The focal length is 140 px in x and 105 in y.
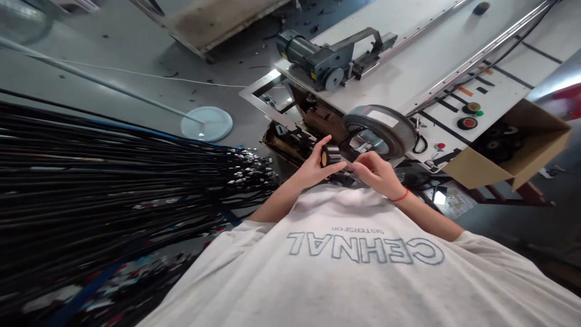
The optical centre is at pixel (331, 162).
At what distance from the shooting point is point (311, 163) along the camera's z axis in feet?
0.931

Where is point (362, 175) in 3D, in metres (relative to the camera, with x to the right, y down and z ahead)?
(0.055, 0.031, 0.259)

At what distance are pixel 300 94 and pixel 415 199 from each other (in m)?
0.726

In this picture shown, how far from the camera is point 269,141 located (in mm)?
957

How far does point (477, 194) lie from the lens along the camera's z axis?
1.054 metres

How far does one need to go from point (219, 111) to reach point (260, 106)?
1244 mm

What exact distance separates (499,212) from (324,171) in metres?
2.360

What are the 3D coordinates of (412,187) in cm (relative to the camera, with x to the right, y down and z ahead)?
(77.1, 32.7, 136.8)

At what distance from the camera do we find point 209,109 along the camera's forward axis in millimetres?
1353

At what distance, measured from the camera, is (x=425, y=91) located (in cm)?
52.7

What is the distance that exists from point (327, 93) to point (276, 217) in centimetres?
54.6

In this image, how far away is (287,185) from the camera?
0.911 feet

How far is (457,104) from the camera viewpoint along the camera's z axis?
0.539 meters

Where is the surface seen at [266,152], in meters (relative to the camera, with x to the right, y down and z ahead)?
(-0.623, -0.121, 1.373)

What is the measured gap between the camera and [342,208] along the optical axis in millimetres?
300

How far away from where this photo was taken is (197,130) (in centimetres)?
152.3

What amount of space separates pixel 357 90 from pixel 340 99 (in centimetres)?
7.7
